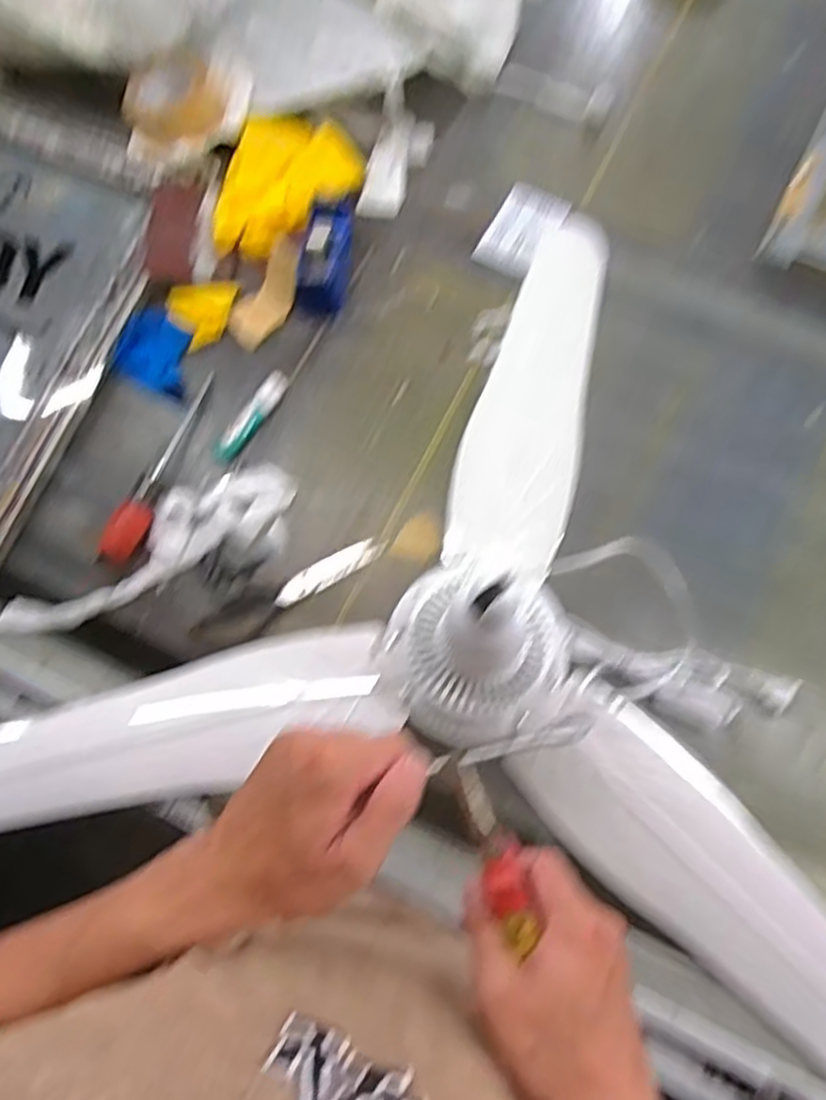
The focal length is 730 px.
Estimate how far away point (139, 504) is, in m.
0.761
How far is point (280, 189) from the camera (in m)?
0.865
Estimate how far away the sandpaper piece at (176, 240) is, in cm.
85.7
